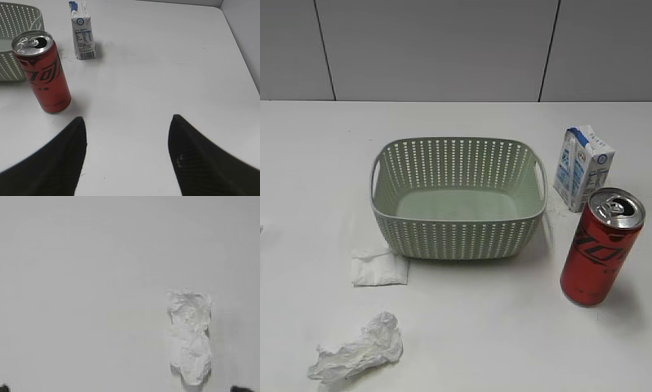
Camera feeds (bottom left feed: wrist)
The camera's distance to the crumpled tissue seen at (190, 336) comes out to 0.414 metres.
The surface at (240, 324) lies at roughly 0.456 metres from the camera.
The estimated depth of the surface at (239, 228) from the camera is 0.565 metres.
